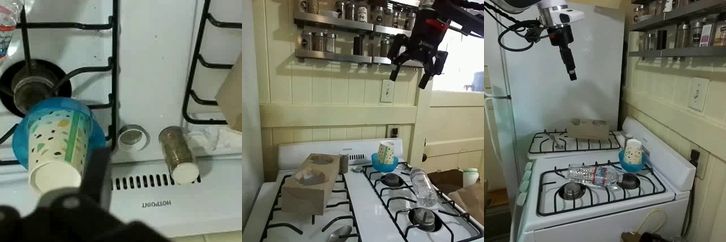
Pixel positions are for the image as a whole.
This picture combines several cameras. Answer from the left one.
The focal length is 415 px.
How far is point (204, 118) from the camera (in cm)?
64.1
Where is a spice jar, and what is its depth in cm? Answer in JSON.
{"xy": [177, 151], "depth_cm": 59.6}
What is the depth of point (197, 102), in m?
0.604
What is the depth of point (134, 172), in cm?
65.9
